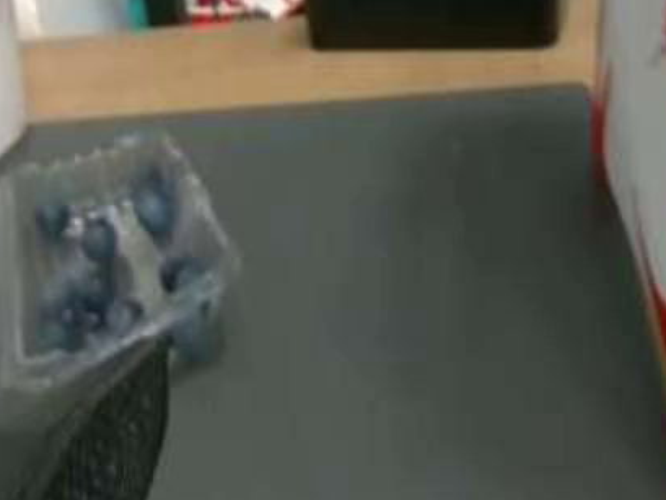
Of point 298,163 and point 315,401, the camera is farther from point 298,163.
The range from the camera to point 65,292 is 0.402 meters.
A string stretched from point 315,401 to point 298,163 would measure 0.224 meters.
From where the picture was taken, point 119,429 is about 0.107 meters away.
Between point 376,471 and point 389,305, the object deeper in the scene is point 389,305.
